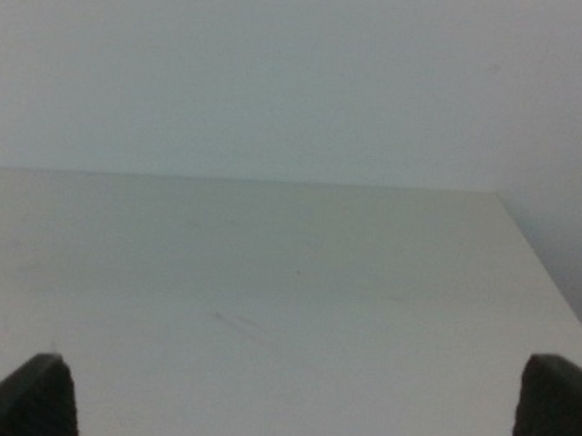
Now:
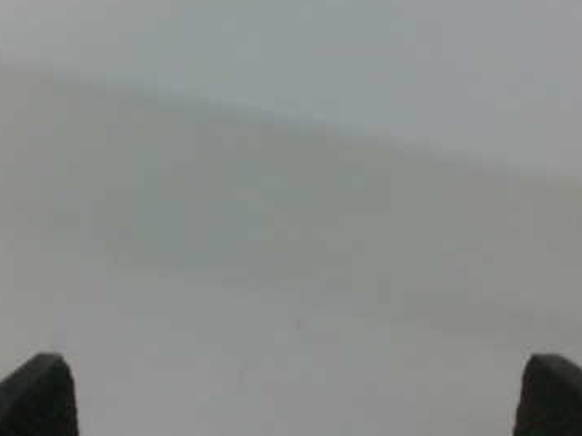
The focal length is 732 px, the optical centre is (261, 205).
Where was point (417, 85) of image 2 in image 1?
[302, 106]
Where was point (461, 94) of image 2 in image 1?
[344, 111]
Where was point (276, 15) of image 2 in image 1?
[162, 55]
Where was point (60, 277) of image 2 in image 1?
out of view
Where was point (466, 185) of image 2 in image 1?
[363, 194]
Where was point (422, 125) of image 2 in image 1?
[314, 146]
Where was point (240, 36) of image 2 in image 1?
[131, 79]
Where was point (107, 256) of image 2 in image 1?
[10, 276]
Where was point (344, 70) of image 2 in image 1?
[233, 101]
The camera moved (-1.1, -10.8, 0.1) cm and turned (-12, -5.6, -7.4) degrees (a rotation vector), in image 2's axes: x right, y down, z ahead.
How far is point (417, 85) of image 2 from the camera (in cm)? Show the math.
Match in image 1: (302, 106)
Lens distortion: small
Without the rotation = (302, 106) rotated by (12, 5.6, 7.4) degrees = (402, -47)
Shift in y = -47 − 85 = -132 px
Pixels from centre = -47 − 205 = -252 px
Depth = (focal length × move down − pixels from centre × move ahead) / shift = (732 × (-10.8) − (-252) × 0.1) / (-132) = (-7905.6 − (-25.2)) / (-132) = -7880.4 / (-132) = 59.7 cm
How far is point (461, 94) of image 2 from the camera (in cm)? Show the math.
Match in image 1: (344, 111)
Lens distortion: small
Without the rotation = (344, 111) rotated by (12, 5.6, 7.4) degrees = (446, -37)
Shift in y = -37 − 94 = -131 px
Pixels from centre = -37 − 205 = -242 px
Depth = (focal length × move down − pixels from centre × move ahead) / shift = (732 × (-10.8) − (-242) × 0.1) / (-131) = (-7905.6 − (-24.2)) / (-131) = -7881.4 / (-131) = 60.2 cm
